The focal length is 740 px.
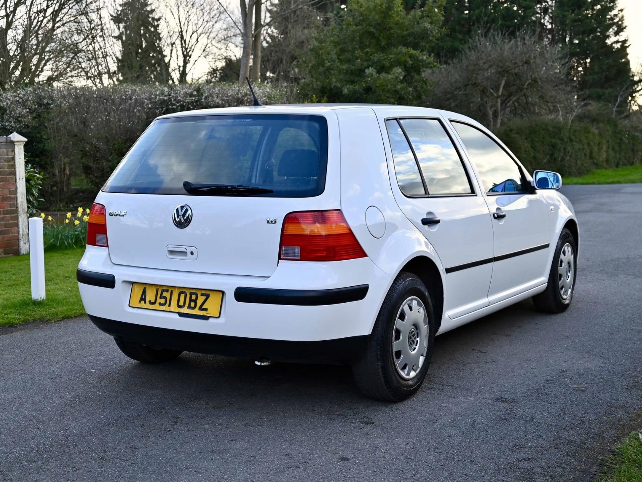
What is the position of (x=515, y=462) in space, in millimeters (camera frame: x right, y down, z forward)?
(904, 1028, 3431)

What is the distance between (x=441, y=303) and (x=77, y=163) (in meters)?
12.0

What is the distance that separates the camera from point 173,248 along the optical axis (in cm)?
408

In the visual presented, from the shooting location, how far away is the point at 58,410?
13.7 feet

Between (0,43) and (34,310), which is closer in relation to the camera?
(34,310)

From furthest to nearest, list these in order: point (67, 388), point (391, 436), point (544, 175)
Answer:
point (544, 175), point (67, 388), point (391, 436)

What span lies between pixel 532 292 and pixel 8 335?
4.26 m

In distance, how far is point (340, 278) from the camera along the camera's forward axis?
3.81m

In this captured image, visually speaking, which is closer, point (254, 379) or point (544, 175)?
point (254, 379)

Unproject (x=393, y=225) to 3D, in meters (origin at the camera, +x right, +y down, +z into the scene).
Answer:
(0.41, -0.09, 4.15)

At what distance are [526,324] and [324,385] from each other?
2402 millimetres

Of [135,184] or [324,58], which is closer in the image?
[135,184]

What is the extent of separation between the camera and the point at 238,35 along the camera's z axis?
109 feet

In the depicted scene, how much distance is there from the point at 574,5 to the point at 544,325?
44426 mm

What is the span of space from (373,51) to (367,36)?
1.94 ft

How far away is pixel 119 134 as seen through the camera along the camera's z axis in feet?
49.6

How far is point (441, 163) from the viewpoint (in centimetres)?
494

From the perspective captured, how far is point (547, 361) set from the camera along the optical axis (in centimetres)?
512

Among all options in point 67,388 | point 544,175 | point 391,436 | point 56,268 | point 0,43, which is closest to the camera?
point 391,436

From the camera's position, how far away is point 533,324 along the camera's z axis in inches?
247

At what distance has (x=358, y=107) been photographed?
4461 millimetres

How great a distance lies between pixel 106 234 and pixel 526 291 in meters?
3.34

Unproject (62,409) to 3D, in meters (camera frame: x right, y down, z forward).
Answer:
(-1.47, 0.96, 4.19)
